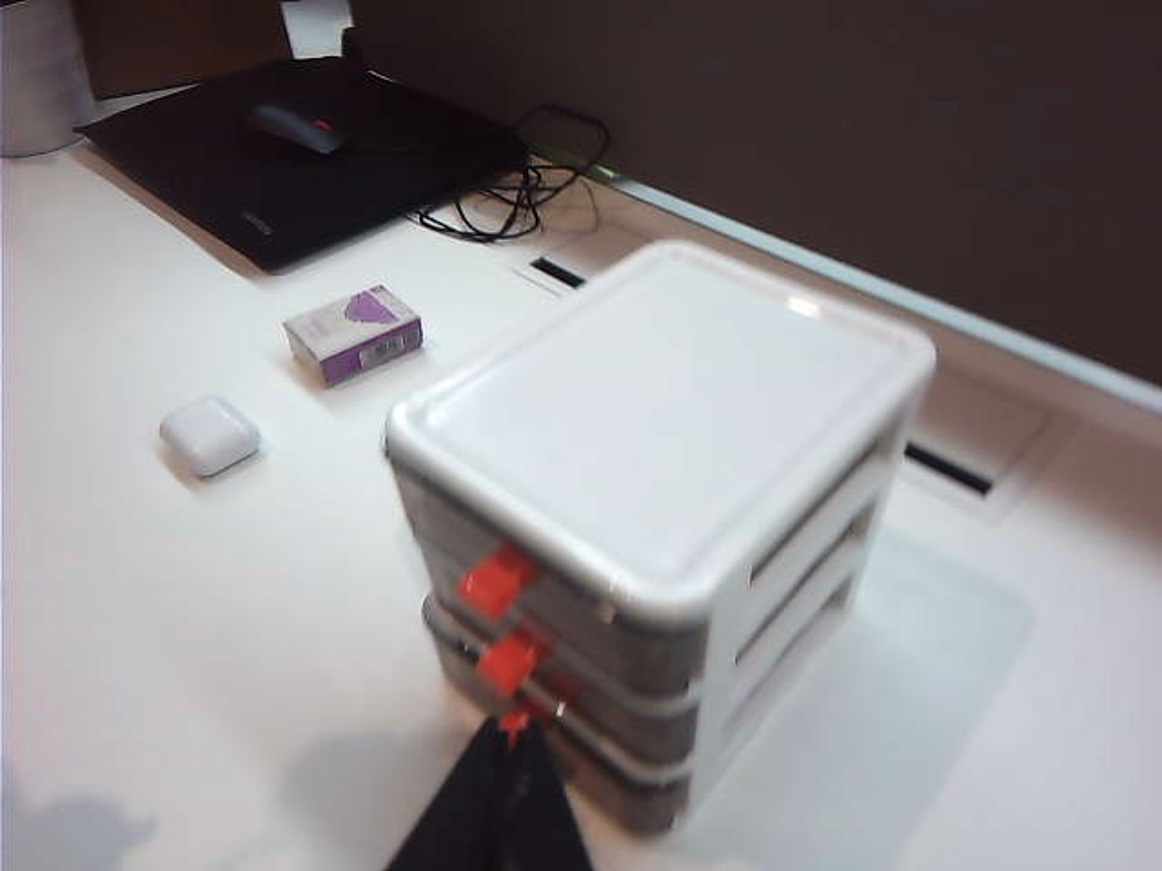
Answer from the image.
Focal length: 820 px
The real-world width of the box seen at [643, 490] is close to 17 centimetres.
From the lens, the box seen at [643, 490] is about 25 centimetres away.
